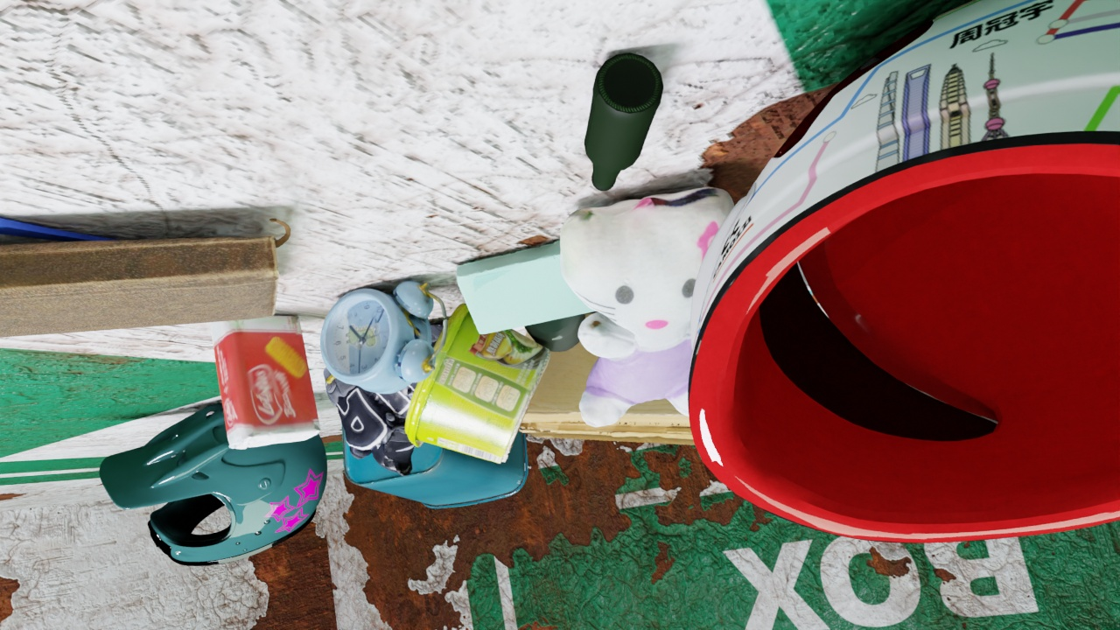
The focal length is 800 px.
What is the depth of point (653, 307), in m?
0.57
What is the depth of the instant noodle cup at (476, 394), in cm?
75.7
